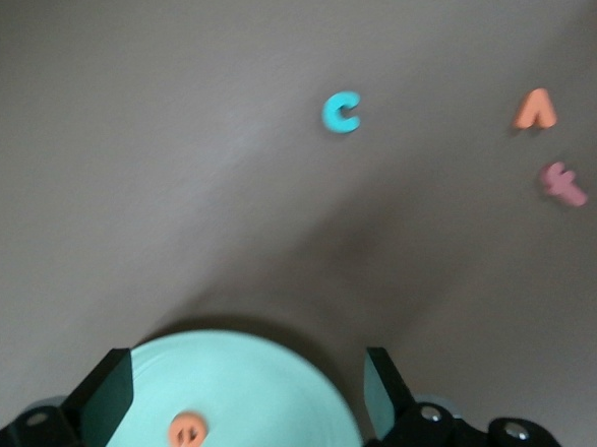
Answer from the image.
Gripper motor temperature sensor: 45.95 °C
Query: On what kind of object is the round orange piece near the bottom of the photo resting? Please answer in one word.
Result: Plate
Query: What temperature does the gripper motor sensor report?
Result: The gripper motor sensor reports a temperature of 45.95 °C.
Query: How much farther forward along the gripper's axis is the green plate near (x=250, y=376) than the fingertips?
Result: 9.4 cm
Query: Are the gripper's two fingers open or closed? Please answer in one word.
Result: Open
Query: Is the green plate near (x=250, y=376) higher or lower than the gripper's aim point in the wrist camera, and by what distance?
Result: down by 5.9 cm
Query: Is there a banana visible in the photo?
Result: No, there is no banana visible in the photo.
